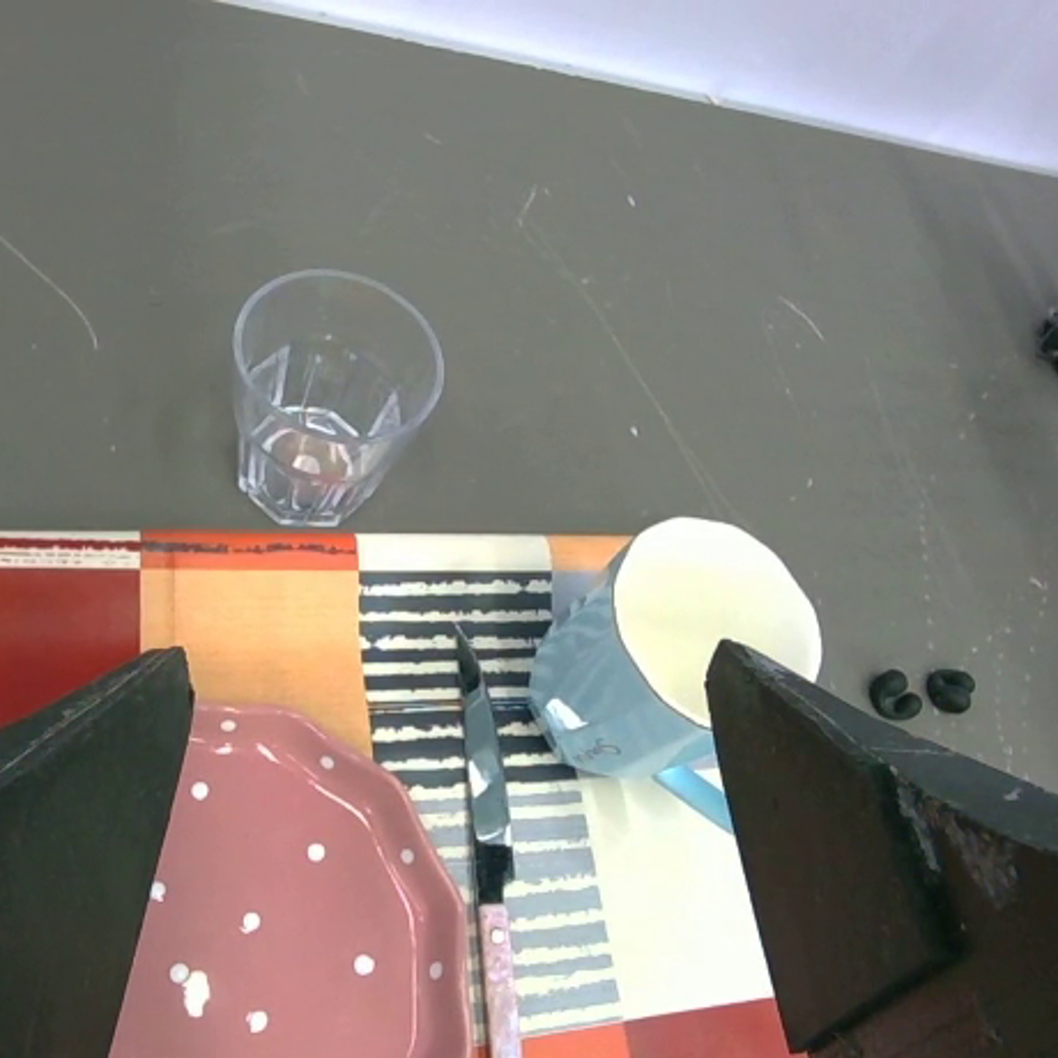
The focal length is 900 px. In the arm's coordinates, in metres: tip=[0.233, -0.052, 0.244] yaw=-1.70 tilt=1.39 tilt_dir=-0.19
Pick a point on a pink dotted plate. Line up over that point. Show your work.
Pink dotted plate: at (297, 971)
Spot straight below the gripper: (277, 881)
Gap right in the image ~ 0.010 m
Gap up in the image ~ -0.030 m
Image right, in the arm's axes = (cos(yaw), sin(yaw)) = (cos(-1.70), sin(-1.70)) = (-0.129, -0.992)
Image up, in the arm's axes = (-sin(yaw), cos(yaw)) = (0.992, -0.129)
Move = gap right * image right + gap up * image up = 0.010 * (-0.129, -0.992) + (-0.030) * (0.992, -0.129) = (-0.031, -0.006) m
Goal = tip + move = (0.233, -0.052) + (-0.031, -0.006) = (0.202, -0.058) m
Distance to move = sqrt((-0.031)**2 + (-0.006)**2) = 0.032 m
Lined up already (within 0.02 m)? 0.032 >= 0.02, so no
